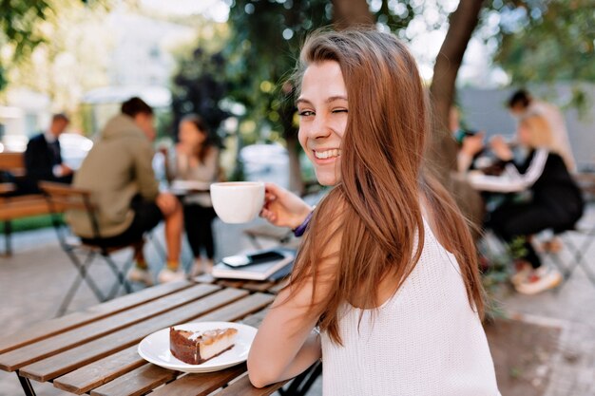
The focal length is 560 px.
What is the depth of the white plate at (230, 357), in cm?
154.0
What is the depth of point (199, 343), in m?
1.48
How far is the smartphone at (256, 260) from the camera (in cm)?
255.7
